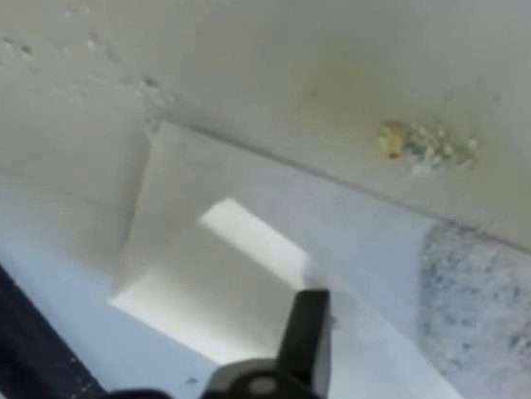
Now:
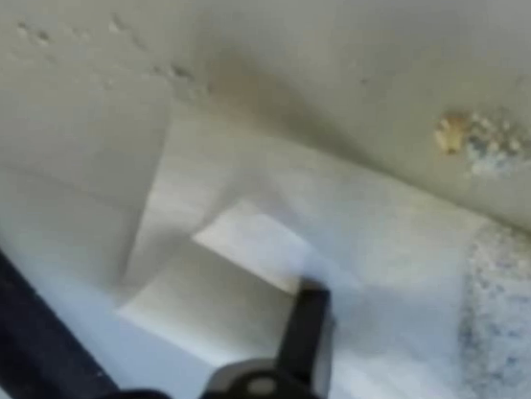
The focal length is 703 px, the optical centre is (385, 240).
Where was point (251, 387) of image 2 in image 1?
on the gripper
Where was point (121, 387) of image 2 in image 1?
[96, 374]
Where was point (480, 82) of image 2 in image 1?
[418, 95]
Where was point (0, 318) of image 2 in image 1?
out of view
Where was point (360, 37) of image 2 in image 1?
[311, 54]
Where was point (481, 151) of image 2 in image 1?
[419, 155]
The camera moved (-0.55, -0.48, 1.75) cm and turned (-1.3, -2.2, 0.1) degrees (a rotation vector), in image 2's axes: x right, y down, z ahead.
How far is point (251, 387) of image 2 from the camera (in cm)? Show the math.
In image 1: it moves with the camera, so can't triangulate
Depth: about 11.4 cm
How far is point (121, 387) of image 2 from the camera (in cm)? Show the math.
In image 1: (96, 374)
Lens distortion: small
Without the rotation = (96, 374) rotated by (1.3, 2.2, -0.1) degrees = (128, 356)
Shift in y = 356 - 387 = -31 px
Pixels from centre = 356 - 240 = 116 px
Depth = (focal length * move down - pixels from centre * move ahead) / shift = (703 * (-0.48) - 116 * 1.75) / (-31) = (-337.44 - 203) / (-31) = -540.44 / (-31) = 17.4 cm
